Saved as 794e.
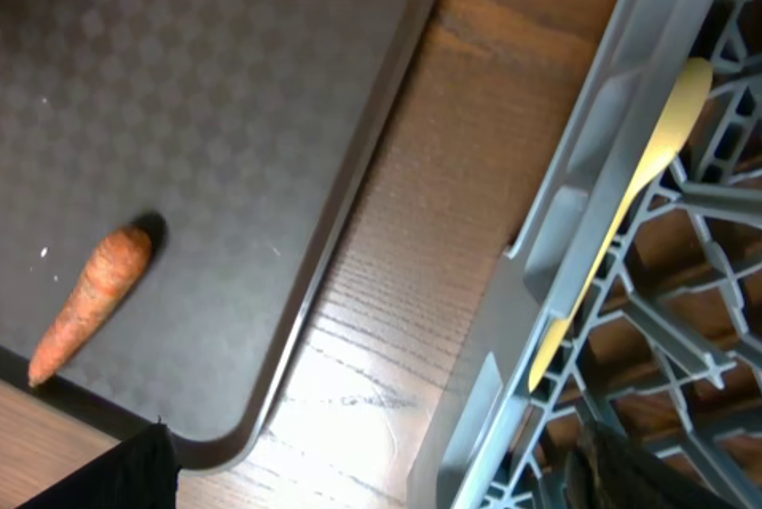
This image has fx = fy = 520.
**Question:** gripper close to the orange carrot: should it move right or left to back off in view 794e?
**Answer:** right

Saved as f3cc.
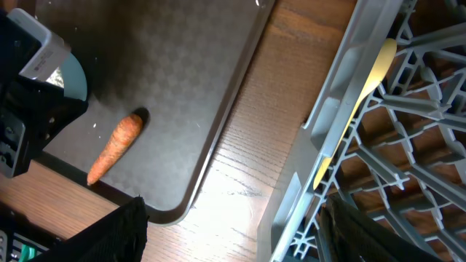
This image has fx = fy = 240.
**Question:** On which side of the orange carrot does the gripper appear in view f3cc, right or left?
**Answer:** right

